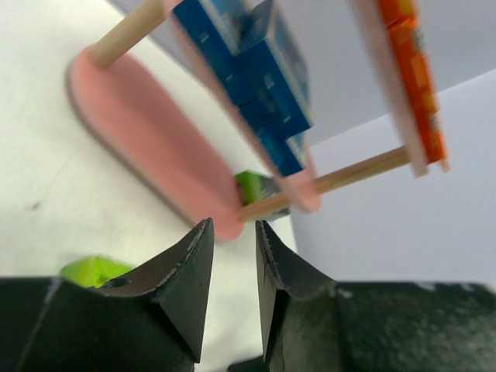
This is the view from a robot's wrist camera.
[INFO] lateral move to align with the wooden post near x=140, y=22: Left by 12.7 centimeters
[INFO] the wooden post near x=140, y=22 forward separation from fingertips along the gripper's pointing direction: 30.2 centimeters
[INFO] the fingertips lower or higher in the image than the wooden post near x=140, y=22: Lower
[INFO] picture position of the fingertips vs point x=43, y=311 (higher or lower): Higher
